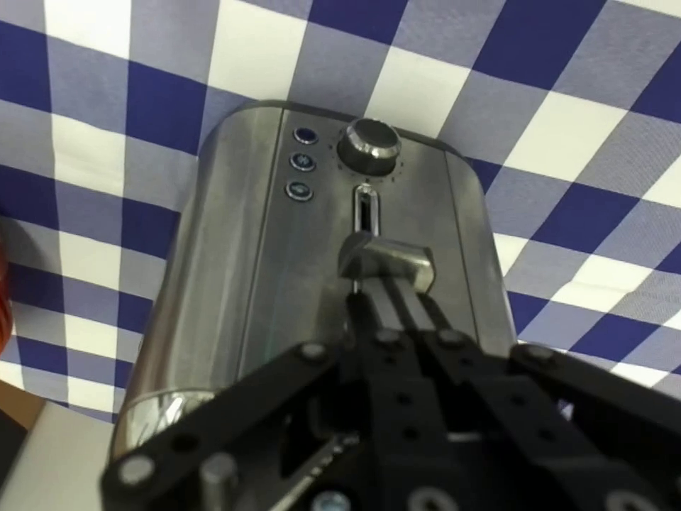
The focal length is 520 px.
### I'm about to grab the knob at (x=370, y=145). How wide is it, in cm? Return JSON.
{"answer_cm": 2.7}

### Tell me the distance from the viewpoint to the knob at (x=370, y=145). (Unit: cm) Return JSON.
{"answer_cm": 22.6}

